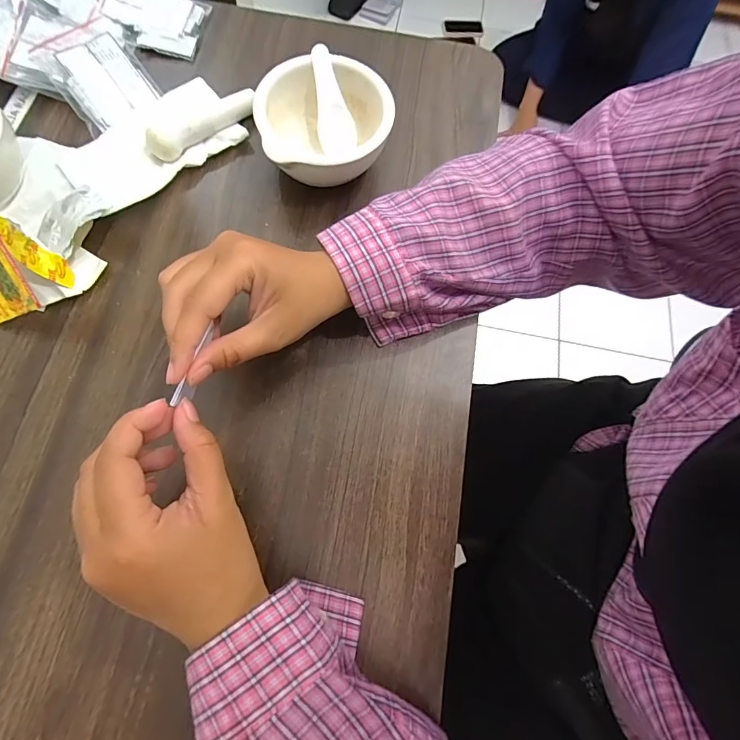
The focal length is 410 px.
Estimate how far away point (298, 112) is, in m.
0.28
